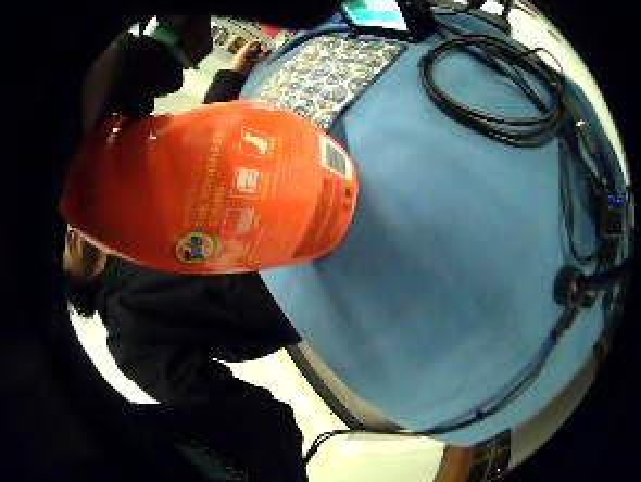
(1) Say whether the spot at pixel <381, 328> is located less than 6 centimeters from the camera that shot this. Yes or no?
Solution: no
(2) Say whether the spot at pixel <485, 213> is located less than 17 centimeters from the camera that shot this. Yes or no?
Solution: yes
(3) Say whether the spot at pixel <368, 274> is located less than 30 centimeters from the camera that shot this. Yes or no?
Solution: yes
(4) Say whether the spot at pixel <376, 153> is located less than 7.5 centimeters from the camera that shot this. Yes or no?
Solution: no
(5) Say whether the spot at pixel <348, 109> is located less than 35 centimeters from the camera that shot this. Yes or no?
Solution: yes
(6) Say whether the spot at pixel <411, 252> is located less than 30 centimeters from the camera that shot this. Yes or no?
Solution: yes
